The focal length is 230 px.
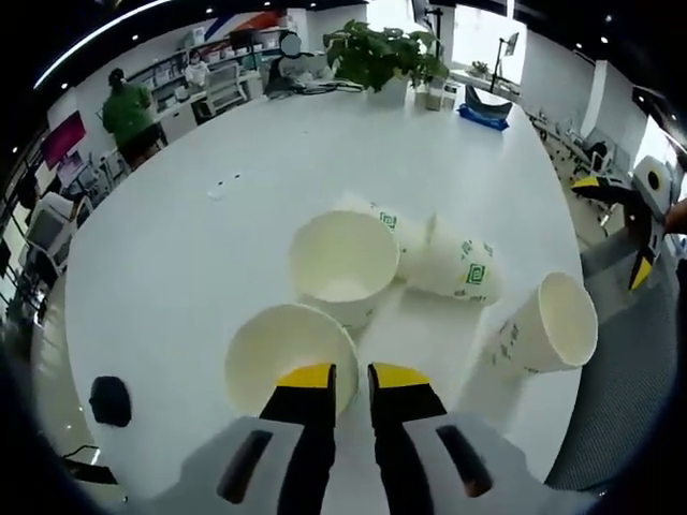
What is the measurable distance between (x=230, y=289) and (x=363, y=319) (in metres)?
0.149

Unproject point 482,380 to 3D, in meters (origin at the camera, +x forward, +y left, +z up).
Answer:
(0.157, -0.121, -0.112)

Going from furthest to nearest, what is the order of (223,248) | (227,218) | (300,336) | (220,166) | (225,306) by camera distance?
(220,166), (227,218), (223,248), (225,306), (300,336)

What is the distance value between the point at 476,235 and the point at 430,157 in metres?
0.202

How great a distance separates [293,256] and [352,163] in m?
0.274

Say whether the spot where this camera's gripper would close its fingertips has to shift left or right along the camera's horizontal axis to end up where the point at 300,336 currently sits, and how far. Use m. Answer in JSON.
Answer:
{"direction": "left", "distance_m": 0.023}

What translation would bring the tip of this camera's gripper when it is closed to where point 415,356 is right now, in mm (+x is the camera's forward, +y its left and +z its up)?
(53, -61, -36)

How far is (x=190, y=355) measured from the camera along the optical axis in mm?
173

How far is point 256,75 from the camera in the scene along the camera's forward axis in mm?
2008

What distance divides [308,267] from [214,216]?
0.804ft

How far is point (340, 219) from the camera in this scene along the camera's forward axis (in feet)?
0.524

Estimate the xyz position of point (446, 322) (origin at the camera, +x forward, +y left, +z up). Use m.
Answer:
(0.194, -0.092, -0.062)

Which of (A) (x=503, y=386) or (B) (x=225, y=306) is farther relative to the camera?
(B) (x=225, y=306)

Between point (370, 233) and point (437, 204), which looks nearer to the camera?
point (370, 233)

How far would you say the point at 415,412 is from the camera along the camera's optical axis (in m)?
0.061

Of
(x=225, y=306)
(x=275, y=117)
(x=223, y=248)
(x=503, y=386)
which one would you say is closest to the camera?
(x=503, y=386)

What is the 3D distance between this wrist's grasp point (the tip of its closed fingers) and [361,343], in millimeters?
69

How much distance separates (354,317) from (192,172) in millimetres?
487

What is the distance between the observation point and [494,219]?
0.912ft

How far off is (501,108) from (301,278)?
0.778m

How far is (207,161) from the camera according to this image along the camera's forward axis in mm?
419

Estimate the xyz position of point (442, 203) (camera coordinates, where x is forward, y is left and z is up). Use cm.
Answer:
(29.7, -13.4, 7.6)

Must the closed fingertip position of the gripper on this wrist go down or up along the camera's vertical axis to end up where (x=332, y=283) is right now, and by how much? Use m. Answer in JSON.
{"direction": "up", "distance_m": 0.034}

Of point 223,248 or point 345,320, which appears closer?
point 345,320

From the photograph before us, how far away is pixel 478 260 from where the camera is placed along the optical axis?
16.4cm

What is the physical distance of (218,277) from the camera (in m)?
0.229

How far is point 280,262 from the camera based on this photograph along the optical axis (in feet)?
0.788
